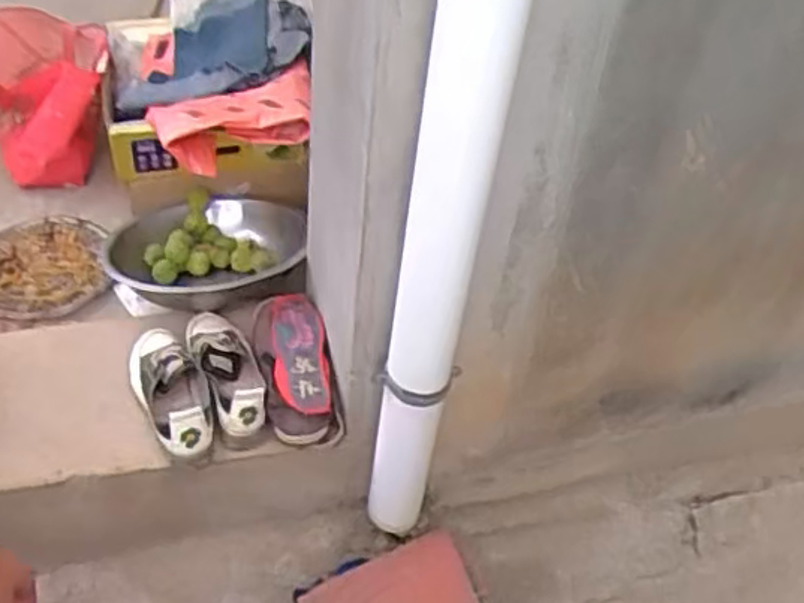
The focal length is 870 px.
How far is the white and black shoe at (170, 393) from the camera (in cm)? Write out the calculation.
Edge pixels: (141, 333), (204, 456)
Real span across the view ≈ 18.6 cm
Span in pixels = √((204 - 141)² + (456 - 333)²) = 138 px
Distance = focal length · real span / span in pixels = 870 · 18.6 / 138 = 117.3 cm
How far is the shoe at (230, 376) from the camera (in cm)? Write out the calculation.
Edge pixels: (203, 312), (255, 436)
Real span across the view ≈ 18.5 cm
Span in pixels = √((255 - 203)² + (436 - 312)²) = 134 px
Distance = focal length · real span / span in pixels = 870 · 18.5 / 134 = 120.1 cm
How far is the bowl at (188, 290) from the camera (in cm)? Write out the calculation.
Edge pixels: (104, 267), (306, 232)
Real span across the view ≈ 32.5 cm
Span in pixels = √((306 - 104)² + (267 - 232)²) = 205 px
Distance = focal length · real span / span in pixels = 870 · 32.5 / 205 = 137.9 cm
